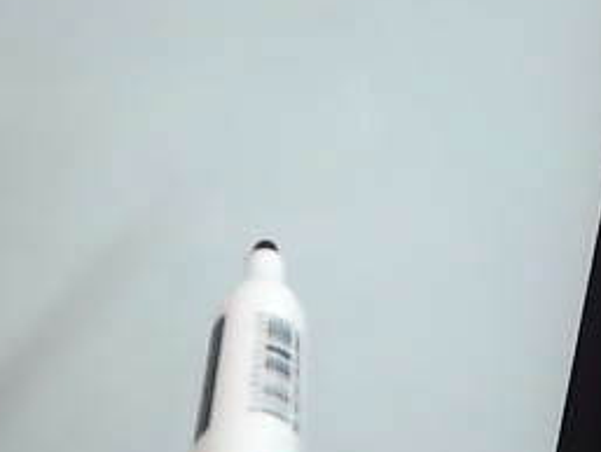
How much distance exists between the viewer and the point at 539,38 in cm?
29.0

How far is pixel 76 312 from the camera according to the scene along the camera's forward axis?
1.098 ft

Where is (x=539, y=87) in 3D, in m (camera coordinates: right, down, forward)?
(0.066, -0.038, 0.296)

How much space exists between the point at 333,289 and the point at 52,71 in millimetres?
104

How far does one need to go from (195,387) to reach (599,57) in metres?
0.161

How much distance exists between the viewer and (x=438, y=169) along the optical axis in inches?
12.13

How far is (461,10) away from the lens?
11.37 inches

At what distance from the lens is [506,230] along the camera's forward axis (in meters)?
0.314

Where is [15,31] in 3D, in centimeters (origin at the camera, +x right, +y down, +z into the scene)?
(-7.9, -5.4, 29.9)

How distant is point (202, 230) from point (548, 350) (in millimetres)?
114

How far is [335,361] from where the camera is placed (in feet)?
1.106

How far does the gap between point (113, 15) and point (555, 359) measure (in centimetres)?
16.8

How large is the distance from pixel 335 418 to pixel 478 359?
0.167ft

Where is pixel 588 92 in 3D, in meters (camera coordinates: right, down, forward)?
(0.079, -0.037, 0.295)

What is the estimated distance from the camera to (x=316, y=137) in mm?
306

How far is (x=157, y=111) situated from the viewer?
30.6 centimetres

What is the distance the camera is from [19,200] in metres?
0.320

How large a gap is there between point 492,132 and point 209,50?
8.3 cm
